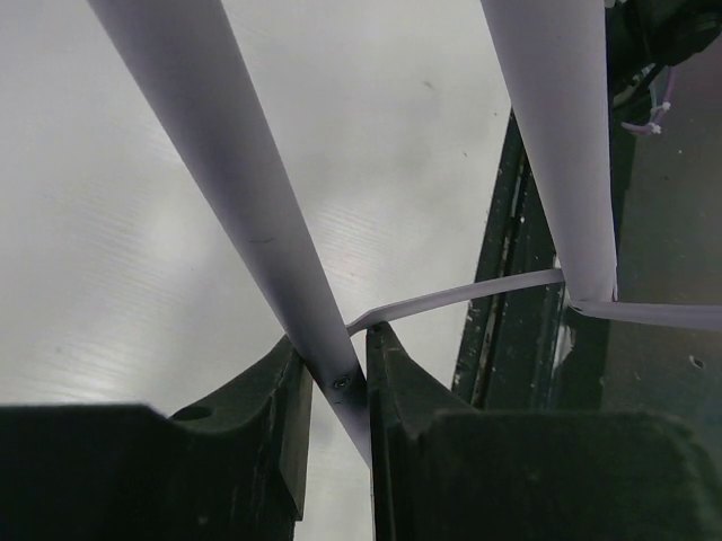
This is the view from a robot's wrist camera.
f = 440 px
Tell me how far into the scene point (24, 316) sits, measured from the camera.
It's 24.5 cm away.

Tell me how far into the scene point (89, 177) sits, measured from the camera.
It's 26.7 cm away.

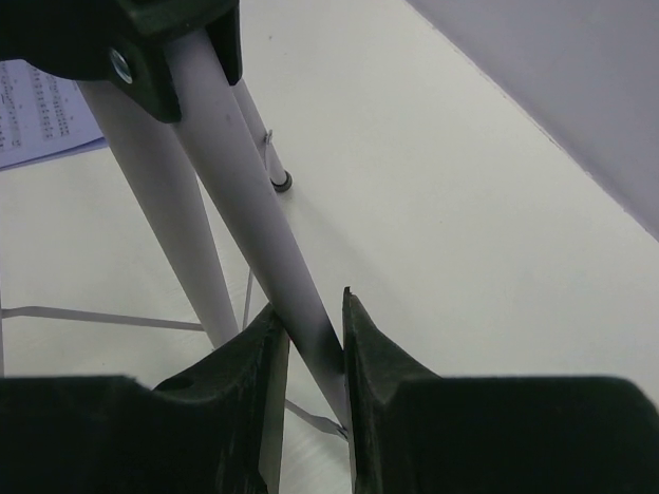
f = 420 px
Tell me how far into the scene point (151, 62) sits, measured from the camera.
It's 7.1 cm away.

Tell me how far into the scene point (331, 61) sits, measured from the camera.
It's 48.6 cm away.

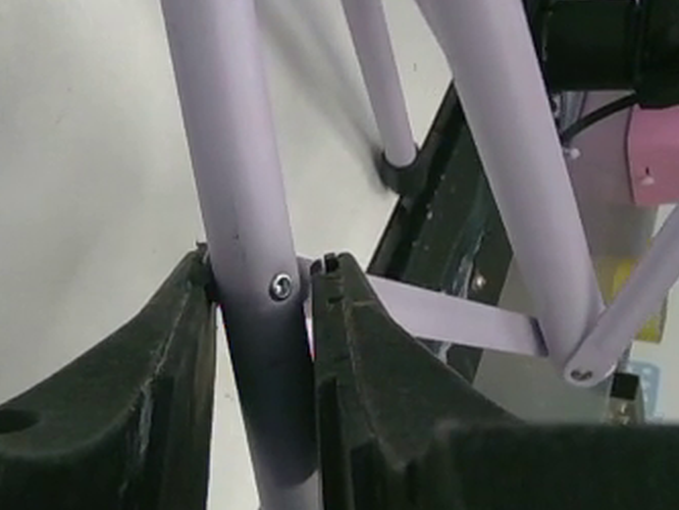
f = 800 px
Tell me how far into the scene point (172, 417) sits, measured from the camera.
It's 7.9 cm away.

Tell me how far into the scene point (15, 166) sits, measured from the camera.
It's 18.7 cm away.

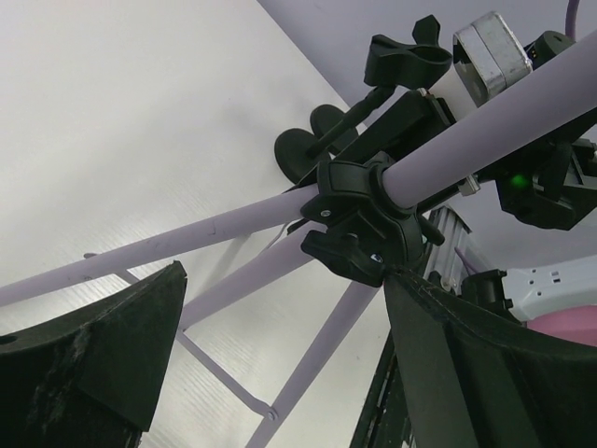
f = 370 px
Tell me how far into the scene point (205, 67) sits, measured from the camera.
It's 54.6 cm away.

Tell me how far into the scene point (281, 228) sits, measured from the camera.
It's 50.9 cm away.

